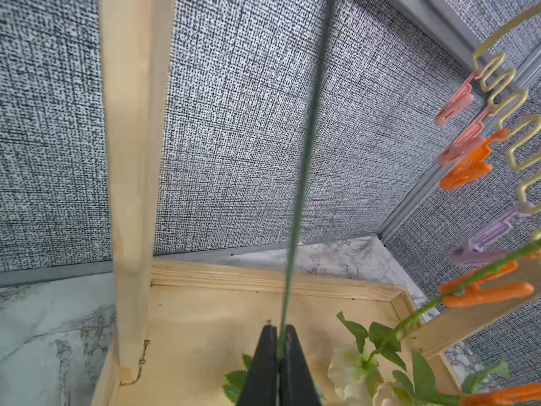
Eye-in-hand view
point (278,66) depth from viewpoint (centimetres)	32
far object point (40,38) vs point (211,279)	point (211,279)
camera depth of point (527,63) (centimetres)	50
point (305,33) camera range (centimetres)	30
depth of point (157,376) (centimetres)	28
